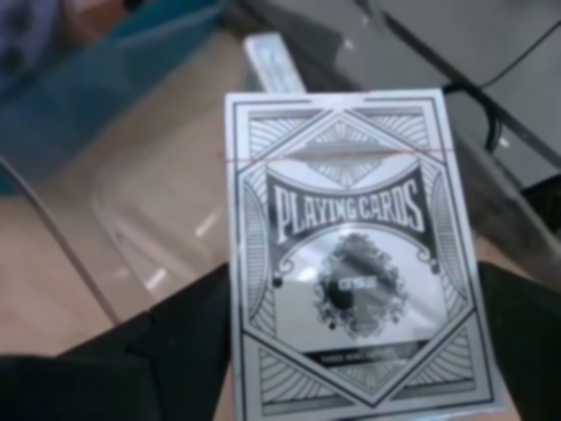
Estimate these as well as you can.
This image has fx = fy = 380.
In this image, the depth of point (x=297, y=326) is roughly 93 mm.
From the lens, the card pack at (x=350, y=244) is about 99 mm away.
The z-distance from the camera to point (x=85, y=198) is 214 mm.
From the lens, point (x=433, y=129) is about 111 mm away.
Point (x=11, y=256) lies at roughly 199 mm from the camera.
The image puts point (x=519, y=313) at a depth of 76 mm.
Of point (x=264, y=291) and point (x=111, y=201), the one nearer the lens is point (x=264, y=291).
